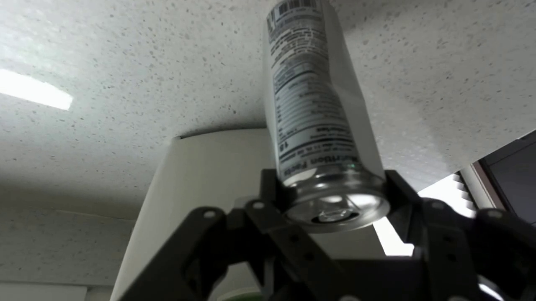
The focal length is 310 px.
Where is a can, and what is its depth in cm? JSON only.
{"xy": [328, 162], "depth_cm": 13.4}
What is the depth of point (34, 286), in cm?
40.1
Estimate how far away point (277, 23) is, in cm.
19.6
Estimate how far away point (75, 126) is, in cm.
32.0
